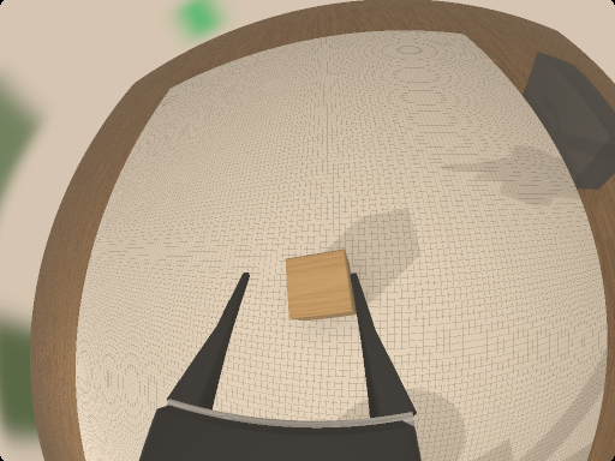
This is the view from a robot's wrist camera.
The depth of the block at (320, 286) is 22.6 centimeters.
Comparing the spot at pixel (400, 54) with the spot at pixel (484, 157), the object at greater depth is the spot at pixel (400, 54).
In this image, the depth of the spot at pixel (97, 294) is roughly 39.7 centimeters.
